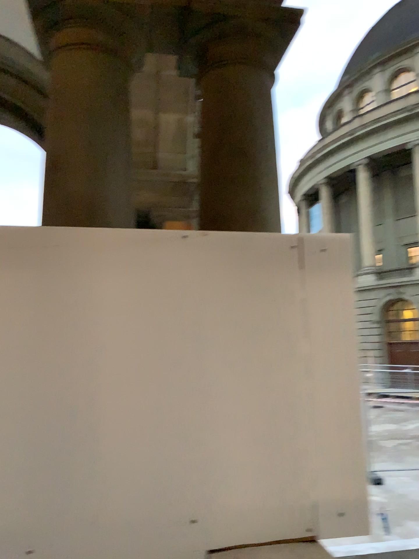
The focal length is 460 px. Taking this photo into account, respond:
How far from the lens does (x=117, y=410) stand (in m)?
1.56

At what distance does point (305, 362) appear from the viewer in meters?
1.70

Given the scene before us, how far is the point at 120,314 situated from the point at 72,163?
65cm

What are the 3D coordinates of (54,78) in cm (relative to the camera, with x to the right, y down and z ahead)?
(-62, -79, 188)

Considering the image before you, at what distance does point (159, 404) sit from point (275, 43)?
1624 millimetres

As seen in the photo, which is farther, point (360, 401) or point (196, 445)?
point (360, 401)

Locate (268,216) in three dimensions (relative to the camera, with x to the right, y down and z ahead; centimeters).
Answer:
(25, -24, 193)

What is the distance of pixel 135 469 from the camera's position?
154 centimetres

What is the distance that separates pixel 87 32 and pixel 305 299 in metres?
1.41

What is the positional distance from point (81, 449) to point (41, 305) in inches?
19.5

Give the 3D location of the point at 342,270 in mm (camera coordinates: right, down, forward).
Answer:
(513, -10, 1775)

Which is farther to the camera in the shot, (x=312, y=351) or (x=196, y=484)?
(x=312, y=351)

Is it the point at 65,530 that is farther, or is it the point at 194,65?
the point at 194,65

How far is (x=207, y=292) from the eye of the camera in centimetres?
168

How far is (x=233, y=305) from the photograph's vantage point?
1.69 meters

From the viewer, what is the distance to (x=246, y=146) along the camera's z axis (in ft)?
6.39

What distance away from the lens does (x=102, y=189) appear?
1829 mm

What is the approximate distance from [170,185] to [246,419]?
3654mm

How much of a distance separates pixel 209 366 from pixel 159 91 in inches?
156

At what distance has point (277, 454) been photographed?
64.3 inches

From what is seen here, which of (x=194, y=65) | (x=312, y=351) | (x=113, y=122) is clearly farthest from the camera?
(x=194, y=65)

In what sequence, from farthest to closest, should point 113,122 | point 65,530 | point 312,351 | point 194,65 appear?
point 194,65 > point 113,122 > point 312,351 > point 65,530

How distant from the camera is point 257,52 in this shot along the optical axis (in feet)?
6.68
